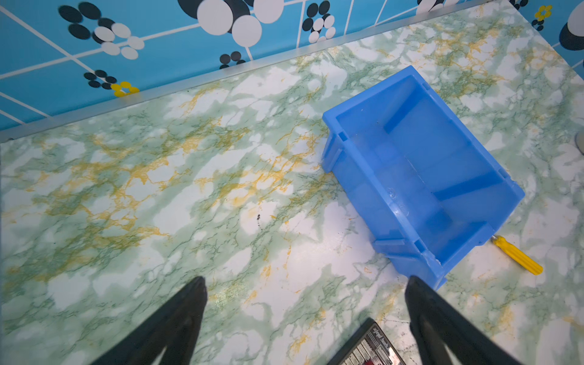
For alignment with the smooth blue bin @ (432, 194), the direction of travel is right.
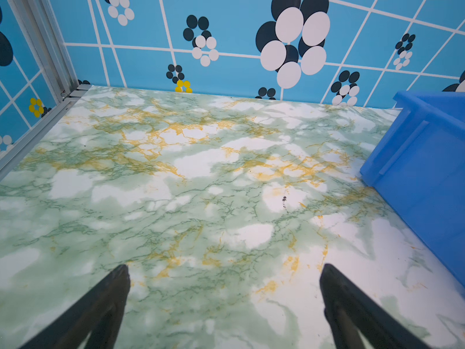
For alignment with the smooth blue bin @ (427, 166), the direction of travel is right.
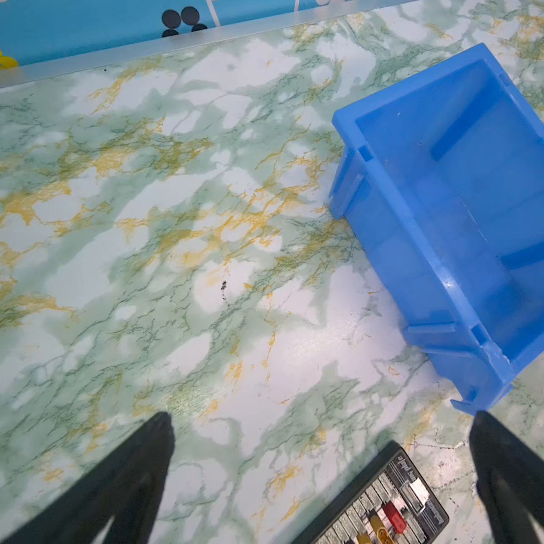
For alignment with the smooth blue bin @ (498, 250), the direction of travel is right.
